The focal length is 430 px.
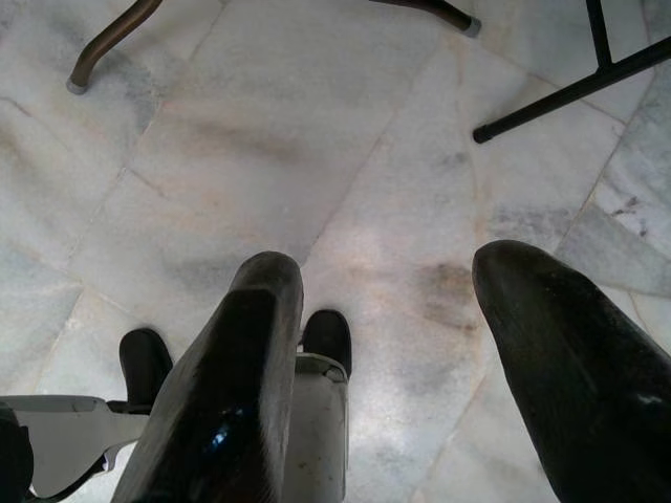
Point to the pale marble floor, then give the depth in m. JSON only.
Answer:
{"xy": [262, 157], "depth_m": 0.662}

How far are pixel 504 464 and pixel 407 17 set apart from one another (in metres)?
0.704

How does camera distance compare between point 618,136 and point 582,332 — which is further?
point 618,136

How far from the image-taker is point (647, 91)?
0.656 m

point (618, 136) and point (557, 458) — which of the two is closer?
point (557, 458)

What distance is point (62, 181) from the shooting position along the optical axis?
2.187 feet

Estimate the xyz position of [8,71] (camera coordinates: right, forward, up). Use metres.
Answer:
(-0.528, 0.679, 0.291)

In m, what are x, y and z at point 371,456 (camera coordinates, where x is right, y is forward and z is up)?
(0.053, 0.631, -0.306)

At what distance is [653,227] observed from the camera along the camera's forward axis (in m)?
0.647

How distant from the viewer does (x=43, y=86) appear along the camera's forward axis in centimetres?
67.6

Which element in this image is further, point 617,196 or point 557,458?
point 617,196

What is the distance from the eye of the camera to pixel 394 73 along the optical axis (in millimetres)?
663

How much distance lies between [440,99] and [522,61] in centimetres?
14.2

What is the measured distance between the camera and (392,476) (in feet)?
2.064

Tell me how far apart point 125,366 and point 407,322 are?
1.383 feet

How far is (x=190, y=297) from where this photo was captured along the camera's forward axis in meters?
0.651

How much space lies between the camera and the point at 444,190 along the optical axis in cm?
65.2

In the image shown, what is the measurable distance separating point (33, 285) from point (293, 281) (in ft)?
2.411
